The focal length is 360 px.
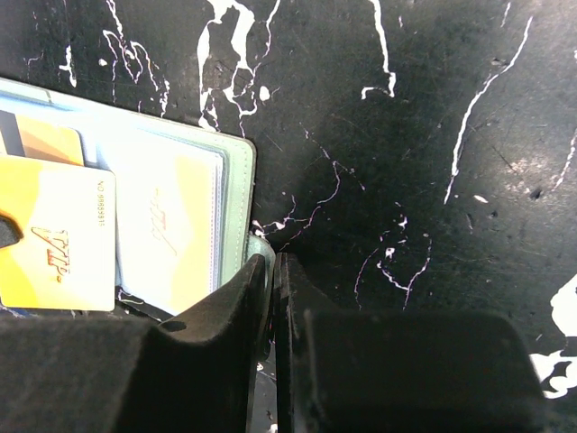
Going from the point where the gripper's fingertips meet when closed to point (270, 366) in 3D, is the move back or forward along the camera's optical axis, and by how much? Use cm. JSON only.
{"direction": "forward", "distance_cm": 4.1}

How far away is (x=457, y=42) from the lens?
0.315ft

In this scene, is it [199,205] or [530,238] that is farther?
[199,205]

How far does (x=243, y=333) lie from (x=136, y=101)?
0.352 ft

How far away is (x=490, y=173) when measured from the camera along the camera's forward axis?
0.11 m

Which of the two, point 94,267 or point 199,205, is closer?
point 199,205

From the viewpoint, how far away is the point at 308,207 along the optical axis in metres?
0.14

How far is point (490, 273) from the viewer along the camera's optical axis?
12.2 centimetres

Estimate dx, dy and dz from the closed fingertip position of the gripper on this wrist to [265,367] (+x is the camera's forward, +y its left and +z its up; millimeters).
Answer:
(43, 5, -63)

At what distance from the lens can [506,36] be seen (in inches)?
3.61

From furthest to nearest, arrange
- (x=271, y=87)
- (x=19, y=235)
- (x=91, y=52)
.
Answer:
(x=19, y=235), (x=91, y=52), (x=271, y=87)

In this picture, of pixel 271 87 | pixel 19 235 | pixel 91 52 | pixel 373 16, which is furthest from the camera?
pixel 19 235

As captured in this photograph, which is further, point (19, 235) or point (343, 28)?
point (19, 235)

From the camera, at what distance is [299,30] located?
10.9cm

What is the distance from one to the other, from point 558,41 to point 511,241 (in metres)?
0.06

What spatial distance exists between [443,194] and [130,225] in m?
0.14

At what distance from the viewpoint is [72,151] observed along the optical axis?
0.16 metres

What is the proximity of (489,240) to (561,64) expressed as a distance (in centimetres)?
5.4

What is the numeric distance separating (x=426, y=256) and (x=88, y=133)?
0.15m

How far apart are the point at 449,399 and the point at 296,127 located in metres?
0.11

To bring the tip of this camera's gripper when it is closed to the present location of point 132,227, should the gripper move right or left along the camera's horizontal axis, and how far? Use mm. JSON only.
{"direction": "left", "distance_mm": 66}

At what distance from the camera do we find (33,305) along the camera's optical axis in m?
0.18

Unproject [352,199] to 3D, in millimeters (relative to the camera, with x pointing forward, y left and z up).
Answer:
(128, -23, 7)

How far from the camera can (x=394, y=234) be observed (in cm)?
12.8

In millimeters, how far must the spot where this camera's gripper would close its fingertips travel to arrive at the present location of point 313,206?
31

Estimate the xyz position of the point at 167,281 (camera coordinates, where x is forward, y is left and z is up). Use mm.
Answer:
(174, 60, -30)

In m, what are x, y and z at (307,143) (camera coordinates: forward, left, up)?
(0.125, -0.007, 0.027)
